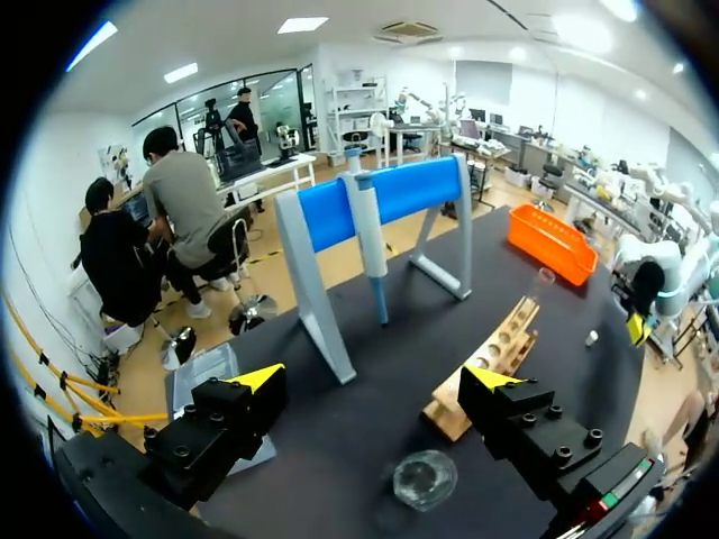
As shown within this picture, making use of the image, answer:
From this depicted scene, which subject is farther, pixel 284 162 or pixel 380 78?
pixel 380 78

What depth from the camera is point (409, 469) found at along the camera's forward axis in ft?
0.778

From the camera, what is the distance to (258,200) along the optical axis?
2.704 m

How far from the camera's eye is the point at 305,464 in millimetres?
251

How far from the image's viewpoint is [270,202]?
2826mm

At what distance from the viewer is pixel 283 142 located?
1.585 meters

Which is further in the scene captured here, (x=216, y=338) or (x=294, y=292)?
(x=216, y=338)

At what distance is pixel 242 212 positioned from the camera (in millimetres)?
961

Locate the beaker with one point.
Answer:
[426, 477]

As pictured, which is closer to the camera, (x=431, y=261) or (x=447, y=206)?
(x=431, y=261)

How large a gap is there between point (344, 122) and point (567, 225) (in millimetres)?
4405

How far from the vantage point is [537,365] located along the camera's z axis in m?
0.338

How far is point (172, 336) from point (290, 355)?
1553 mm

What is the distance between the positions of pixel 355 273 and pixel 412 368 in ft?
4.498

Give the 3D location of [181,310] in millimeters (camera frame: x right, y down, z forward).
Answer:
(-1548, 239, 1482)

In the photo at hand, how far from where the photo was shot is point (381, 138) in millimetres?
2969

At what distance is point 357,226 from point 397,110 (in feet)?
9.984

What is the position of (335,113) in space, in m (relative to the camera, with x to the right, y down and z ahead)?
(-0.652, -3.028, 3.513)
